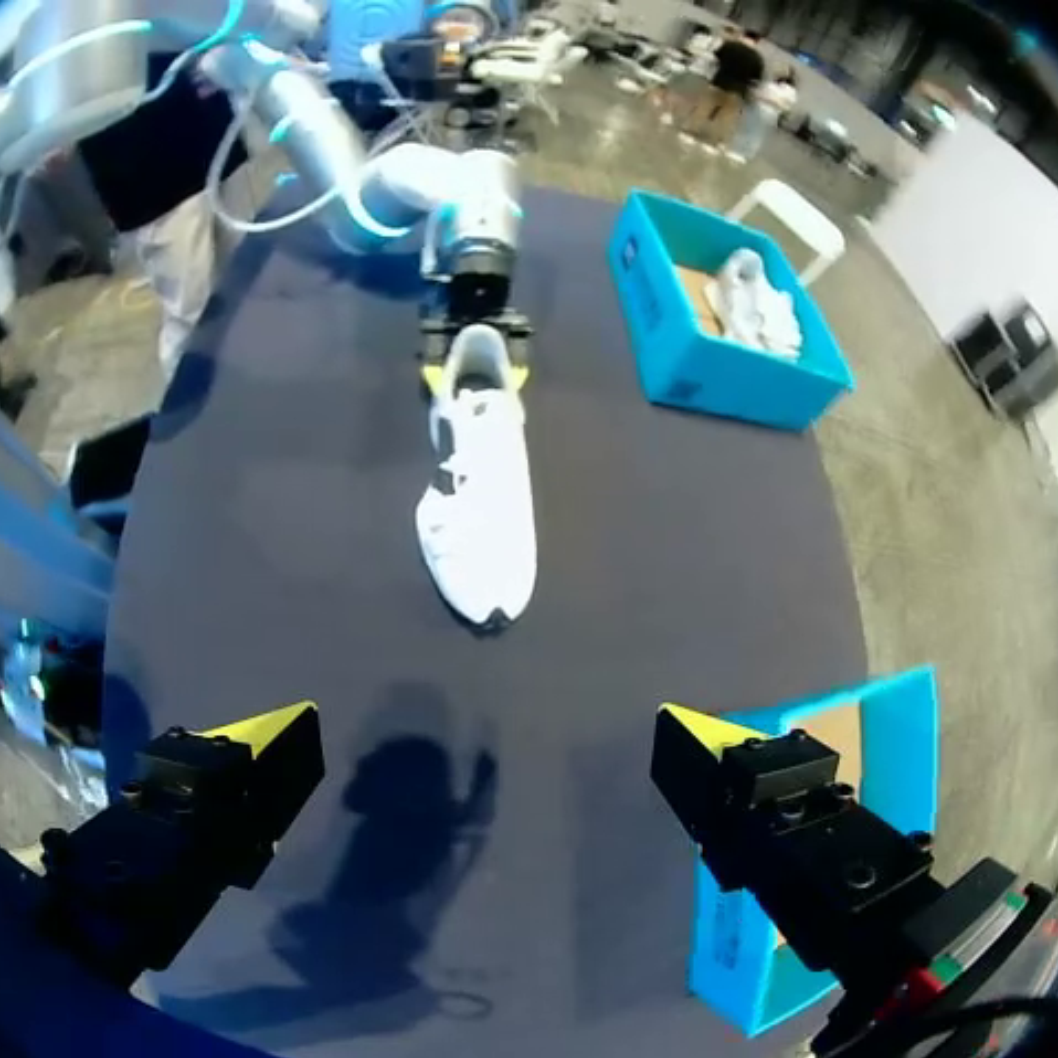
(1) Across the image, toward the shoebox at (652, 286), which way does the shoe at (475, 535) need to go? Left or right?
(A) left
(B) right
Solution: (B) right
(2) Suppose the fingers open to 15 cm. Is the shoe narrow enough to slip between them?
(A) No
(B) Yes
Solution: (B) Yes
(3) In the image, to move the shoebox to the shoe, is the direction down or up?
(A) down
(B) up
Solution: (A) down
